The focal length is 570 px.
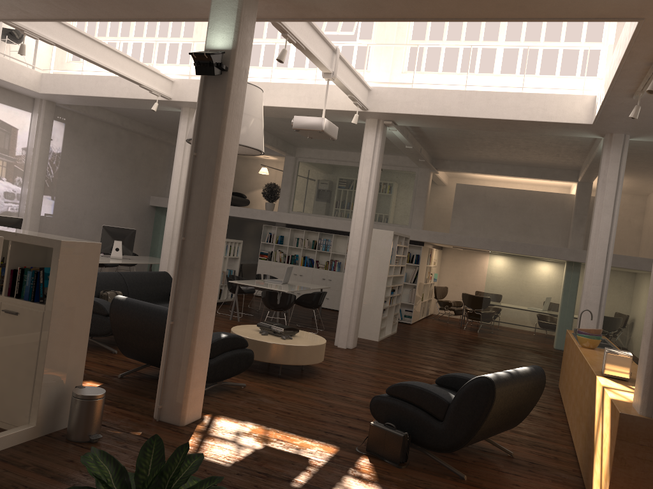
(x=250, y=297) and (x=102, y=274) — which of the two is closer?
(x=102, y=274)

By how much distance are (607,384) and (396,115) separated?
7167 millimetres

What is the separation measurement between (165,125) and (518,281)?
12398mm

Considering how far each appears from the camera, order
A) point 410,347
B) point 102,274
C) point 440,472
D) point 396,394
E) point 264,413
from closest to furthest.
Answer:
point 440,472, point 396,394, point 264,413, point 102,274, point 410,347

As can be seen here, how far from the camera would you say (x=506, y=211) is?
17.9 m

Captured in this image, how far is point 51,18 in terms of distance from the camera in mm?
8512

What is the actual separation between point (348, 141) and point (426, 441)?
40.5ft

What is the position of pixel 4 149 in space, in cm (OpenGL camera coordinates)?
(-843, 248, -1482)

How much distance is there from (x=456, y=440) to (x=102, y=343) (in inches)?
235

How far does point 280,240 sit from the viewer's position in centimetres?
1937

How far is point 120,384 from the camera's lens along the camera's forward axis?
747cm

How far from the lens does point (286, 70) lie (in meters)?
13.4

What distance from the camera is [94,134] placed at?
1768cm

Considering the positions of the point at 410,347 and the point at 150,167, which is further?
the point at 150,167

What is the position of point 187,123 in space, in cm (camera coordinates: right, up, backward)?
(-339, 294, -1376)

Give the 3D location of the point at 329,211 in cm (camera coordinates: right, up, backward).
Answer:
(10, 115, -1945)

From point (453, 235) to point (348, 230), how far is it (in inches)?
130

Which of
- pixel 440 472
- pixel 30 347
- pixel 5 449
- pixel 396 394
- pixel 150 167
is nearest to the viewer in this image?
pixel 5 449

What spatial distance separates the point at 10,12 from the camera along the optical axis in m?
8.49

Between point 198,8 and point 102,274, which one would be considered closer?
point 198,8

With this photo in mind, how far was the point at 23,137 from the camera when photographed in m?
15.3

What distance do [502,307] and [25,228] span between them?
13.7 m

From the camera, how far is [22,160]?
1538 cm
